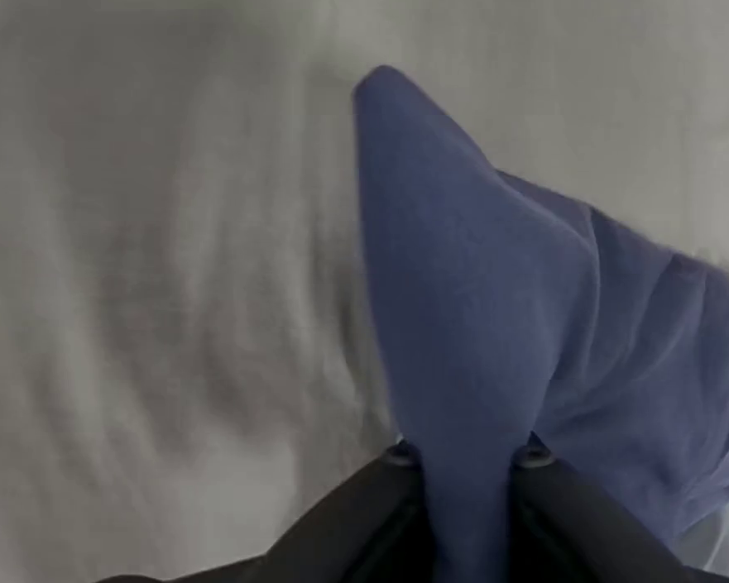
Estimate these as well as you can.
Relative to the camera, the spot at (488, 454) sits at a depth of 9.6 cm.
From the spot at (180, 310) to the spot at (488, 454) it is 8.0 cm.
The actual distance between the spot at (495, 149) and the spot at (90, 32) is close to 13.6 cm.
The spot at (726, 164) and the spot at (127, 153) sit about 36.2 cm from each other.
Comparing the spot at (495, 149) with the spot at (180, 310), the nearer to the camera is the spot at (180, 310).
